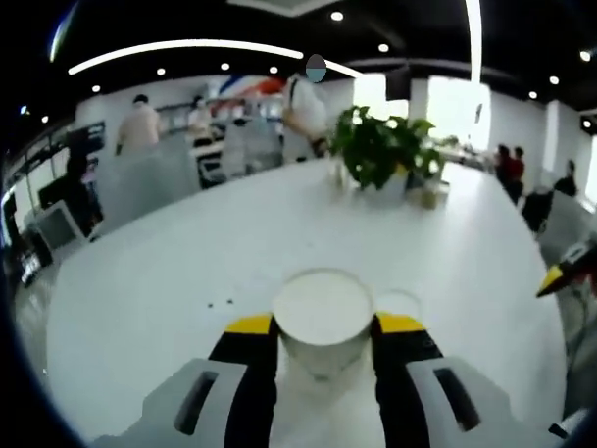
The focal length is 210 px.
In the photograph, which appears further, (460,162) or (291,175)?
(460,162)

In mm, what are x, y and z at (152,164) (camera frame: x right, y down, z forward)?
(-589, -235, 659)

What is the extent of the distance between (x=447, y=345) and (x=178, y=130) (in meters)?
4.824

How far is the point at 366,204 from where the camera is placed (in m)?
0.615

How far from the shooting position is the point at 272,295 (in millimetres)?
316

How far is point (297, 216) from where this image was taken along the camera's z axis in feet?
1.847

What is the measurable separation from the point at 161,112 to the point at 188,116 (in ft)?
2.168

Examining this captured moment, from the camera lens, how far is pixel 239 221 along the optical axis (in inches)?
21.65

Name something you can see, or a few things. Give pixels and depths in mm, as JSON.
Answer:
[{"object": "table", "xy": [180, 269], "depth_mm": 375}]

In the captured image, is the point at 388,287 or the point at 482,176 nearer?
the point at 388,287

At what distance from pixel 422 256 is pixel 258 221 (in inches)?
15.93

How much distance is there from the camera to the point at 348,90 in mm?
4430

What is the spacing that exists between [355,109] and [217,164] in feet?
6.062

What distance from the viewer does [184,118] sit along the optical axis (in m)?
3.559

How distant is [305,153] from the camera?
1369 millimetres

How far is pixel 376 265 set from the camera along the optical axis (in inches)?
14.36

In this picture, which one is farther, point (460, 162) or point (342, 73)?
point (342, 73)

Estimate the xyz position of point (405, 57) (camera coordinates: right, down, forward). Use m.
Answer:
(2.161, -3.604, 2.950)
